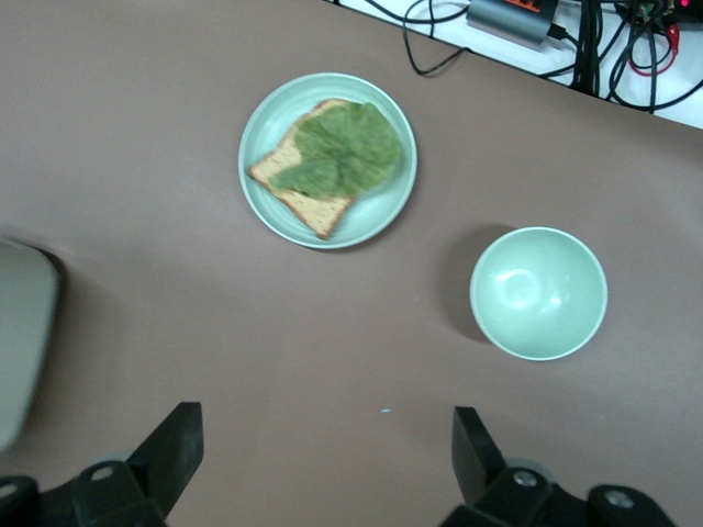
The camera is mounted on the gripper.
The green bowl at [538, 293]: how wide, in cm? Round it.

about 14 centimeters

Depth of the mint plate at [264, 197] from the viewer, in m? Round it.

about 0.49 meters

